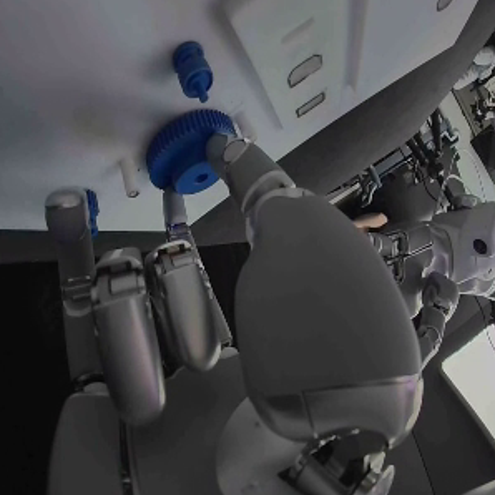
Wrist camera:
Looking through the camera, the small blue peg is about 8 cm away.
